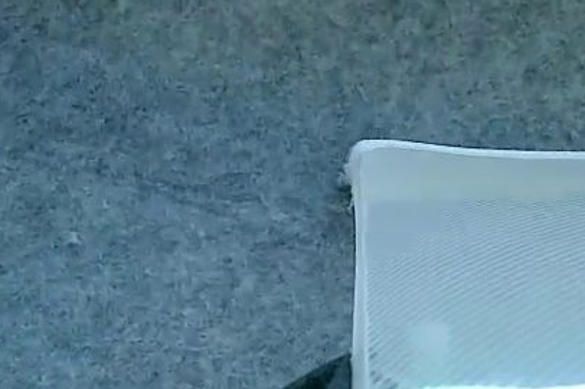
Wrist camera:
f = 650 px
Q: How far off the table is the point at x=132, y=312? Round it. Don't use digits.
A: zero centimetres
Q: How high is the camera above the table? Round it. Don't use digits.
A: twenty-eight centimetres
